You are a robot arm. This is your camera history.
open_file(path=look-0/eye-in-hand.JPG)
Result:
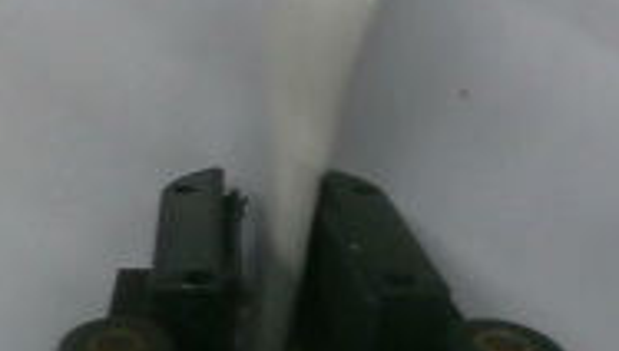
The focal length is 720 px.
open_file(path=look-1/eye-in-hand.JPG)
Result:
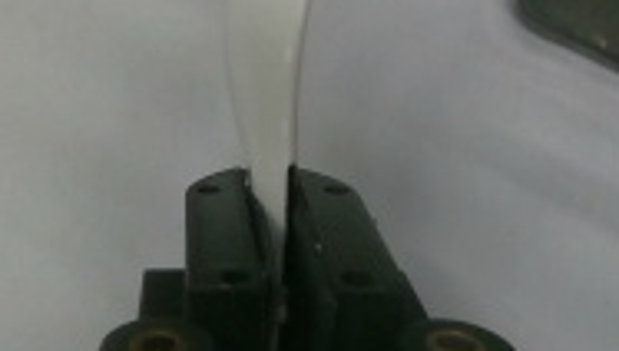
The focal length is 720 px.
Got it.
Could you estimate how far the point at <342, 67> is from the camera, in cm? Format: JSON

{"result_cm": 16.0}

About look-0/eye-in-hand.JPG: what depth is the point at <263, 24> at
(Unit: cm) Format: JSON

{"result_cm": 12.1}

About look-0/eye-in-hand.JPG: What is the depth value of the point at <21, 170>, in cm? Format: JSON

{"result_cm": 11.2}

